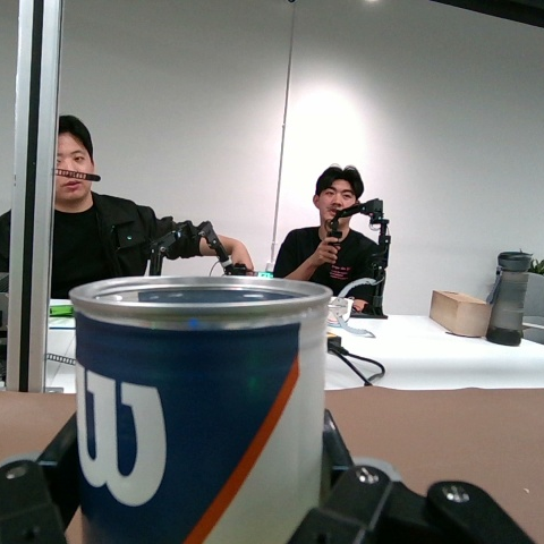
Find how much the can at (200,371) is above or below the end effector axis, per the wrist camera.

5 centimetres up.

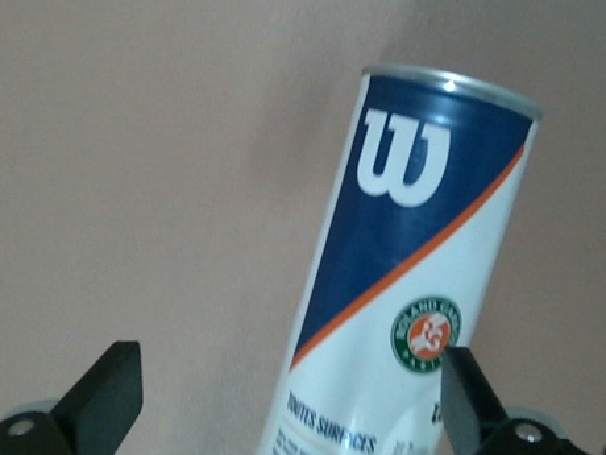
Find how much the can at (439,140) is above or below the end effector axis, per the wrist camera.

8 centimetres up.

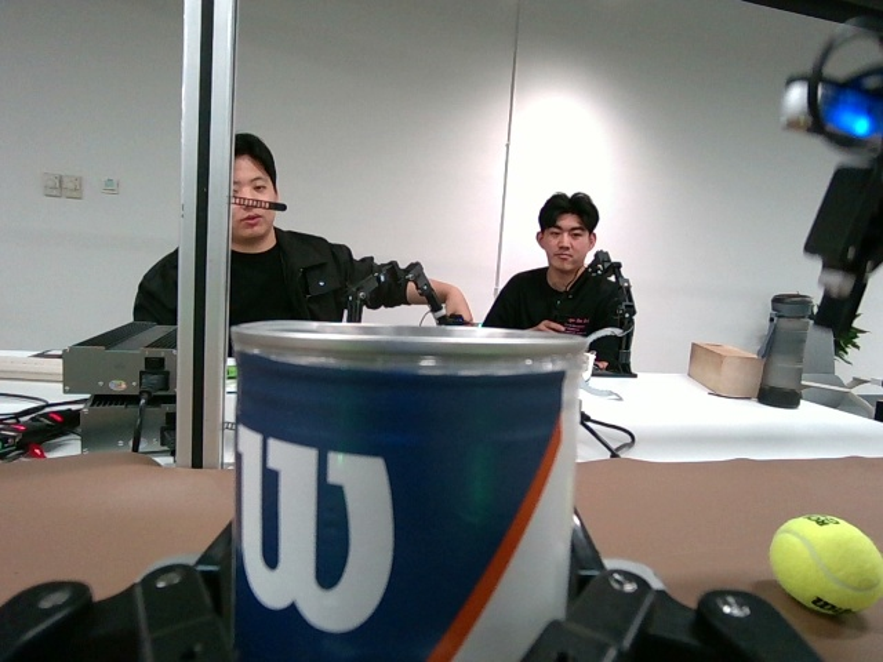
Find how much the tennis ball is above or below the end effector axis, per the wrist camera.

11 centimetres down.

